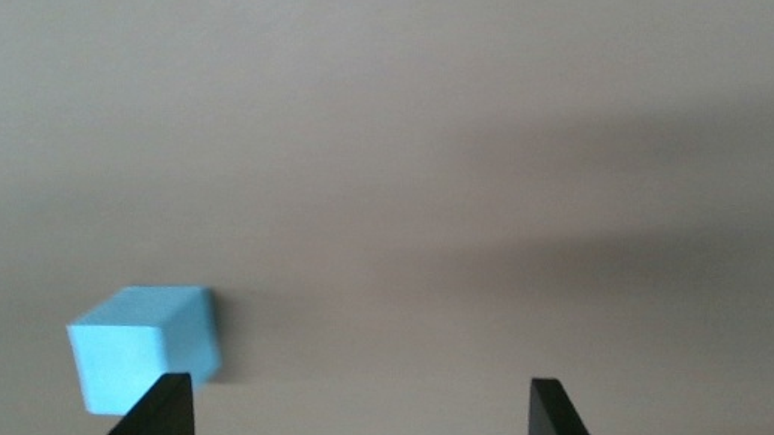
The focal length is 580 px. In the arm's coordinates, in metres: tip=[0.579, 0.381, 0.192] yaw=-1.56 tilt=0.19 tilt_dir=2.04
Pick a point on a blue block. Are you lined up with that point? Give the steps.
Blue block: pixel (150, 332)
Going straight down, the gripper lands at: (439, 211)
Offset right in the picture ≈ -0.165 m
Offset up in the picture ≈ -0.064 m
Picture right, in the arm's axes = (cos(yaw), sin(yaw)) = (cos(-1.56), sin(-1.56)) = (0.011, -1.000)
Picture up, in the arm's axes = (-sin(yaw), cos(yaw)) = (1.000, 0.011)
Move = offset right * picture right + offset up * picture up = -0.165 * (0.011, -1.000) + (-0.064) * (1.000, 0.011) = (-0.066, 0.164) m
Target = tip + move = (0.579, 0.381) + (-0.066, 0.164) = (0.513, 0.545) m
Length of the move = sqrt((-0.066)^2 + 0.164^2) = 0.177 m
Lined up (within 0.02 m)? 0.177 >= 0.02, so no
